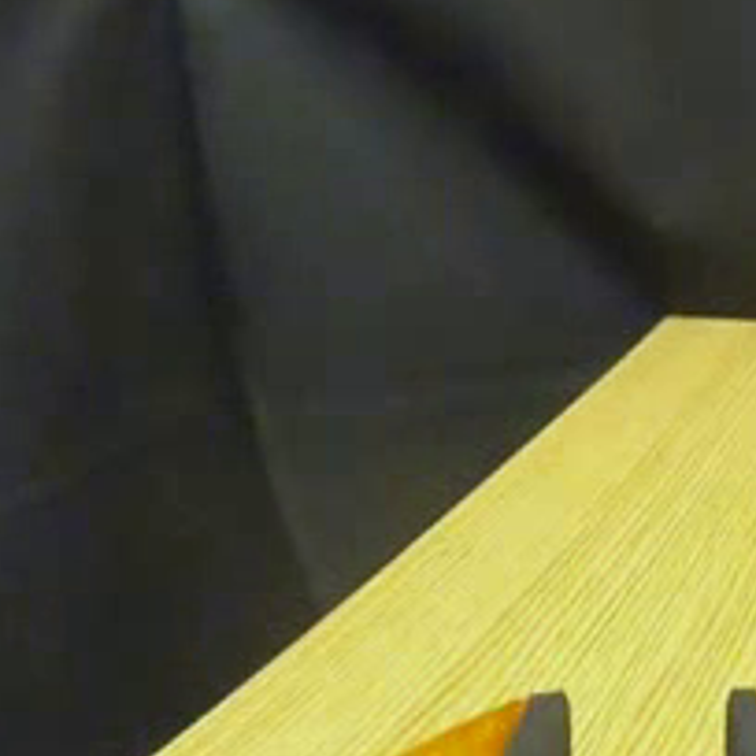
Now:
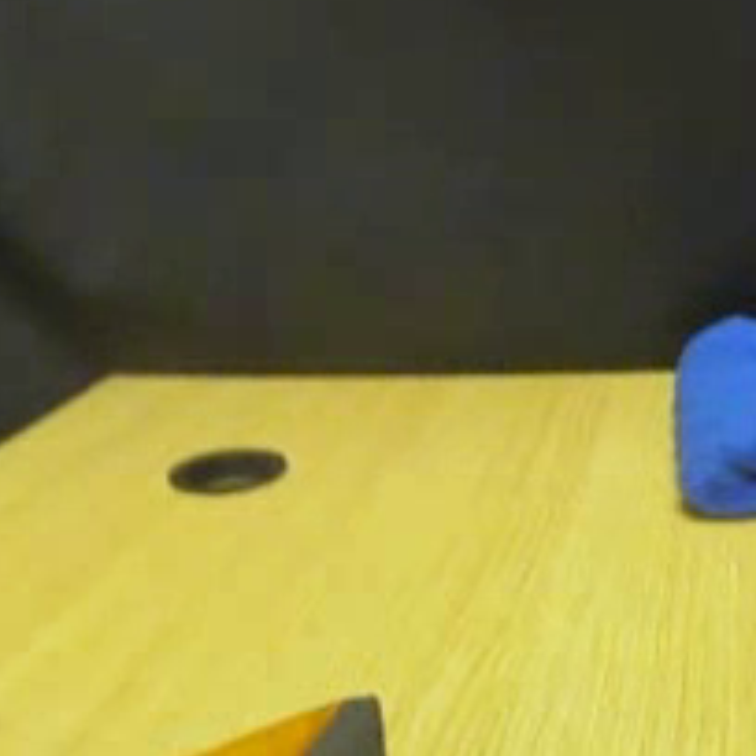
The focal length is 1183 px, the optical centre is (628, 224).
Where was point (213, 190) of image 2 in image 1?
out of view
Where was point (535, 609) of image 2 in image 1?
out of view
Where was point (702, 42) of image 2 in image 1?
out of view
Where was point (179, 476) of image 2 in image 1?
out of view
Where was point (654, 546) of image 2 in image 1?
out of view
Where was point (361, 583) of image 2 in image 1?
out of view
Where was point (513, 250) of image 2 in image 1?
out of view
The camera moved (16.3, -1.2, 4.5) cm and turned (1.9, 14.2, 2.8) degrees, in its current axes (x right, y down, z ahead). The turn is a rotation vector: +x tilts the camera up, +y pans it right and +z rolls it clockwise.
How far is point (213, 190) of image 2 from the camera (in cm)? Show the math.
Same point in image 1: out of view, so can't triangulate
Depth by eye: about 60.6 cm
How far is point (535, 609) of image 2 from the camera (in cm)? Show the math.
Same point in image 1: out of view, so can't triangulate
Depth by eye: about 37.3 cm
